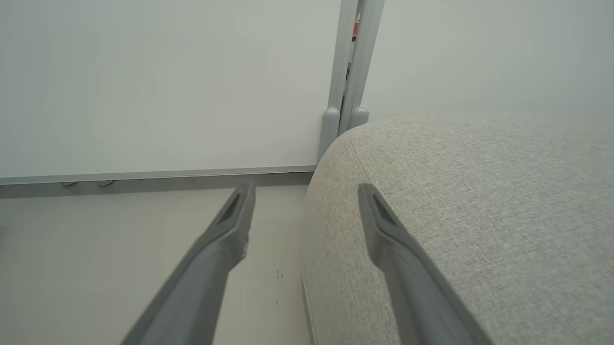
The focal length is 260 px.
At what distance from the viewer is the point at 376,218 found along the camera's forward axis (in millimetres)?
91

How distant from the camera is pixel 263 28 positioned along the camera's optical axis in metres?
0.46

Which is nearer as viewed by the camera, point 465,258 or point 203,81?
point 465,258

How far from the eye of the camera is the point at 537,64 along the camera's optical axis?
605 millimetres

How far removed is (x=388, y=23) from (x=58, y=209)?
0.85 m

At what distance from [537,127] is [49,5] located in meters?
0.71

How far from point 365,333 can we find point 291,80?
0.47 meters

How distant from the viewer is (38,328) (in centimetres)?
38.9

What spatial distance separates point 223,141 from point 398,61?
419mm

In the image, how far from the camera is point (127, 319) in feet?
1.37

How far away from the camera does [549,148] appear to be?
0.25 meters

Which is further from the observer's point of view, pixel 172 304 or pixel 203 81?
pixel 203 81

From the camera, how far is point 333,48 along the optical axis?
508mm

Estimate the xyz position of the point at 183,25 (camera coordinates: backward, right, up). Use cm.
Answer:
(-43.5, -21.5, 25.7)

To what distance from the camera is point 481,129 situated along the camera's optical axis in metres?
0.28

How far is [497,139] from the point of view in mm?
259

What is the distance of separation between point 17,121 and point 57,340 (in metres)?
0.42

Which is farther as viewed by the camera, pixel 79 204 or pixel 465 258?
pixel 79 204

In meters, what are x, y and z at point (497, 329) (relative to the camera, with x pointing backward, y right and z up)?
(-0.138, 0.101, -0.083)

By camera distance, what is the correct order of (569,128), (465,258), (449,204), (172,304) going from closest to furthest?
1. (172,304)
2. (465,258)
3. (449,204)
4. (569,128)

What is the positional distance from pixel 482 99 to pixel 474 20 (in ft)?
0.65

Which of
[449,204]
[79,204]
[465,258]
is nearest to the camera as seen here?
[465,258]

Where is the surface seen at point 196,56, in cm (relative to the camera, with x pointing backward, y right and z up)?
(-46.9, -20.5, 21.6)
